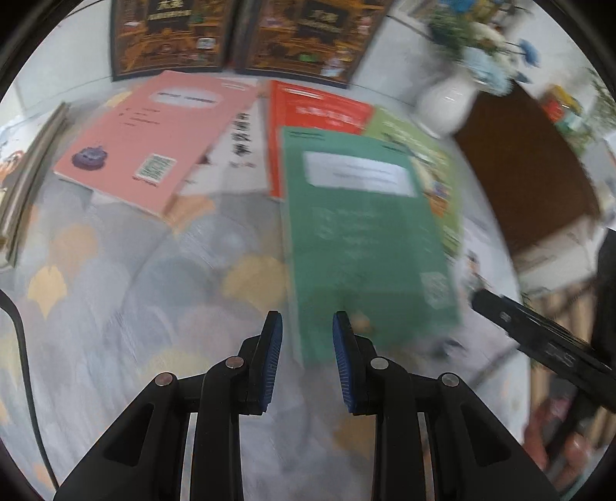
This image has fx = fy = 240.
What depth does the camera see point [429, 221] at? 0.222 meters.
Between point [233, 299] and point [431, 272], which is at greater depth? Point [431, 272].
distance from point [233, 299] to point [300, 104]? 0.253 meters.
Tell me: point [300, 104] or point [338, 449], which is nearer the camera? Point [338, 449].
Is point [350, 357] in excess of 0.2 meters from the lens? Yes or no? No.
